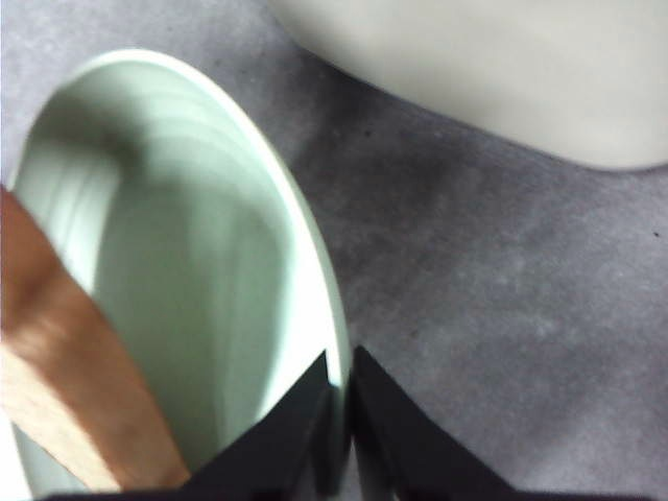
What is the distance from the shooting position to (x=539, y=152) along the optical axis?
0.763 ft

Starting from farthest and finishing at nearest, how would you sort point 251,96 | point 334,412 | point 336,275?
point 251,96
point 336,275
point 334,412

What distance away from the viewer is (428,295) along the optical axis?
23.3cm

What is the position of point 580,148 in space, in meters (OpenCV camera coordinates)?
(0.097, -0.041, 0.192)

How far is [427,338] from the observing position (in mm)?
227

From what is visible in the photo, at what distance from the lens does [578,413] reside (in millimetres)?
196

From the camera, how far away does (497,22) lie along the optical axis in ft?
0.484

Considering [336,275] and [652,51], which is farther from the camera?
[336,275]

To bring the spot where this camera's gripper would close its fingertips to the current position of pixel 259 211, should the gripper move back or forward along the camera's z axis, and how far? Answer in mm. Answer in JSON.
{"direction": "forward", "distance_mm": 19}

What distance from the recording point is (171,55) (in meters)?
0.376

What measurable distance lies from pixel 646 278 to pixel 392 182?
0.127 m

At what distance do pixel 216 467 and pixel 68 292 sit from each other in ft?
0.256

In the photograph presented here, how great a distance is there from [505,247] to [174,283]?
0.150m

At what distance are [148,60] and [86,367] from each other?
8.8 centimetres

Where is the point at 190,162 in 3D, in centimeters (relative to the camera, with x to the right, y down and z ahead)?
(-5.1, -2.9, 16.0)

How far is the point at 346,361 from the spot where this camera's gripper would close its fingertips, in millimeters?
21

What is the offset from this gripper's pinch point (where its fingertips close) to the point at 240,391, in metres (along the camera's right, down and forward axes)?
(-0.033, 0.016, 0.027)

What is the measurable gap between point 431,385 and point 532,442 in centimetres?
4.7

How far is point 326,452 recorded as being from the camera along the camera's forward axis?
0.328 feet

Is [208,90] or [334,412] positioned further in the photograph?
[208,90]

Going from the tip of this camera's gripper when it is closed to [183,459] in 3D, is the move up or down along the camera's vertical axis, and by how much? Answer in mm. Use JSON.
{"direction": "down", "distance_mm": 40}

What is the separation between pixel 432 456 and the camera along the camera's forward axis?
0.073 meters

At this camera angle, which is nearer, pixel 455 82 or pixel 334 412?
pixel 334 412

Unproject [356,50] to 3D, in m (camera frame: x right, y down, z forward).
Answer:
(0.007, -0.099, 0.235)

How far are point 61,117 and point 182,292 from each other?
74mm

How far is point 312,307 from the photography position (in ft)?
0.420

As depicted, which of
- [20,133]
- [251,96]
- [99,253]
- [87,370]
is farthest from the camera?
[20,133]
